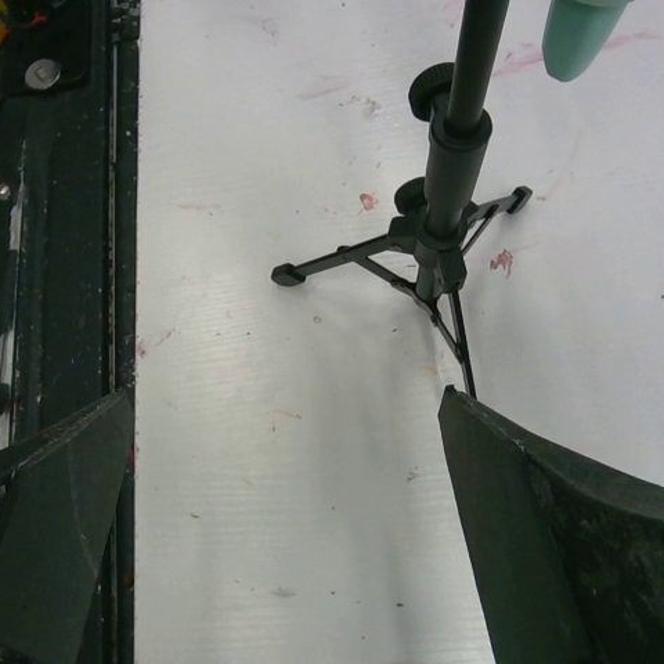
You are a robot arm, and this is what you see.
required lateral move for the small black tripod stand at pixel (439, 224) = right
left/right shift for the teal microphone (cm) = 10.0 right
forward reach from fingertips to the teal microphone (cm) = 11.5
